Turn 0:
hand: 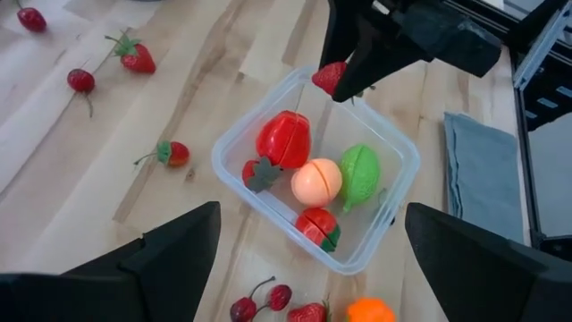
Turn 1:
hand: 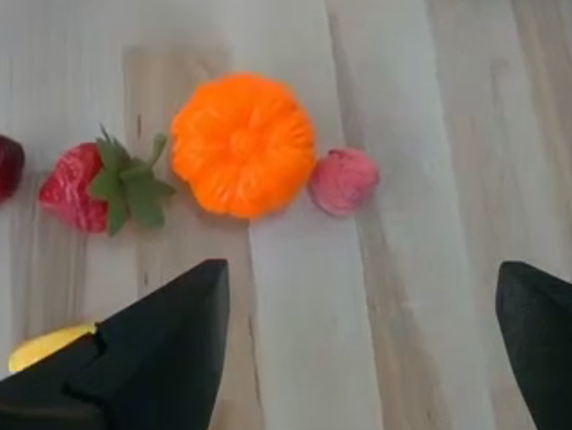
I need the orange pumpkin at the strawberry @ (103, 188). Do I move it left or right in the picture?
left
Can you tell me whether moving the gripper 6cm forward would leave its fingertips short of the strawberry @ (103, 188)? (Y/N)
Y
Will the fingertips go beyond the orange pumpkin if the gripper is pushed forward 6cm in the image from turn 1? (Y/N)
N
